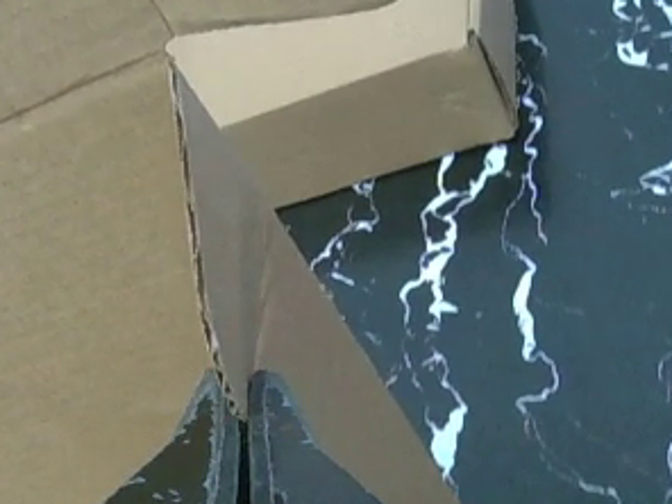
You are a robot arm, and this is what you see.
**Of the point at (534, 355) and the point at (557, 28), which lies nearer to the camera? Answer in a sentence.**
Between the point at (557, 28) and the point at (534, 355), the nearer to the camera turns out to be the point at (534, 355).

**I need to know which of the point at (534, 37) and the point at (12, 414) is farther from the camera. Answer in a sentence.**
Between the point at (534, 37) and the point at (12, 414), the greater distance from the camera belongs to the point at (534, 37).

**What is the Euclidean distance between the point at (534, 355) and the point at (605, 414)? Answer in a sentence.**
The segment joining the point at (534, 355) and the point at (605, 414) has a length of 41 mm.

**Between the point at (605, 414) and the point at (400, 228), which is at greater depth? Answer in a sentence.**
As for the point at (605, 414) and the point at (400, 228), the farther away is the point at (400, 228).

**Need depth of the point at (584, 409) from the camera. Answer in a sentence.**
Looking through the camera, the point at (584, 409) is about 335 mm away.

**If you measured straight from the point at (584, 409) to the point at (12, 414) with a ruler, what would you get? Answer in a sentence.**
The estimated distance from the point at (12, 414) to the point at (584, 409) is 214 mm.

**The point at (557, 28) to the point at (400, 228), how far? Answer in a sentence.**
The direct distance between the point at (557, 28) and the point at (400, 228) works out to 156 mm.

